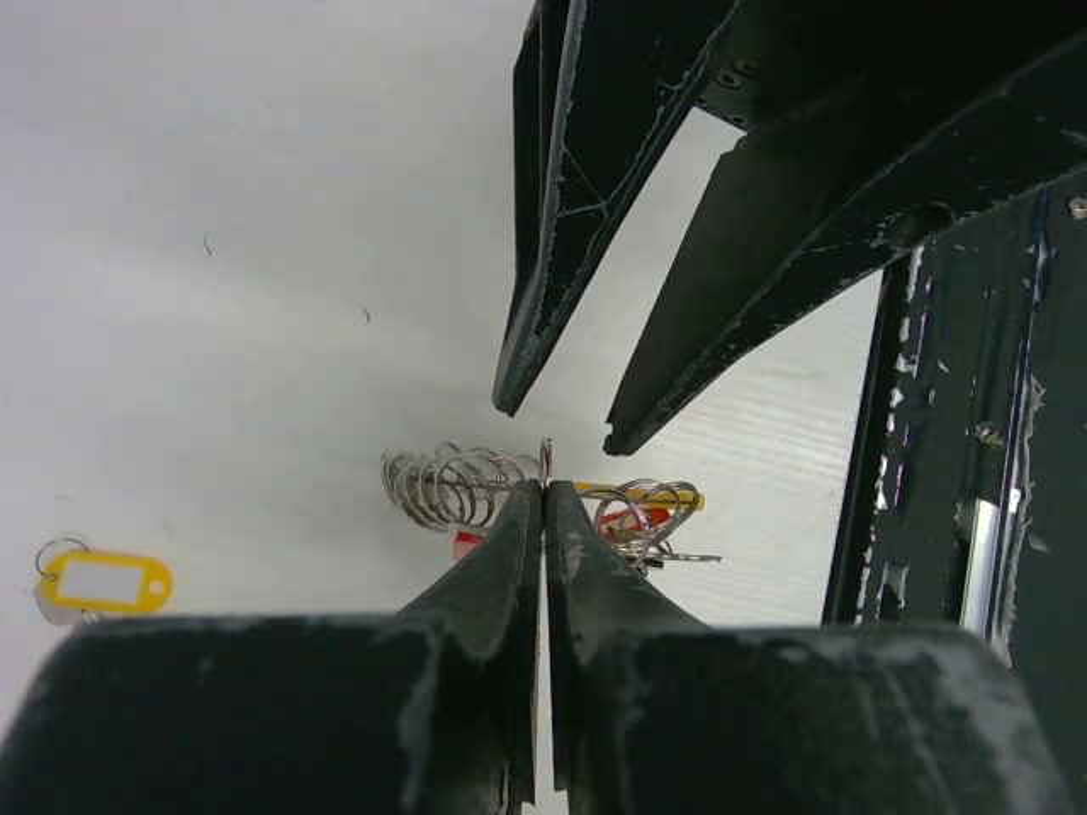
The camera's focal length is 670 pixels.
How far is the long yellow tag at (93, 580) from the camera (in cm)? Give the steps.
True size ≈ 4.9 cm
Endpoints: (44, 575), (172, 589)
Size in pixels = √((172 − 44)² + (589 − 575)²) = 129 px
Distance = focal length × true size / size in pixels = 670 × 4.9 / 129 = 25.4 cm
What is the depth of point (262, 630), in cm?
3.3
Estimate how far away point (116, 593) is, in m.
0.265
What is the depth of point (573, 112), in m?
0.091
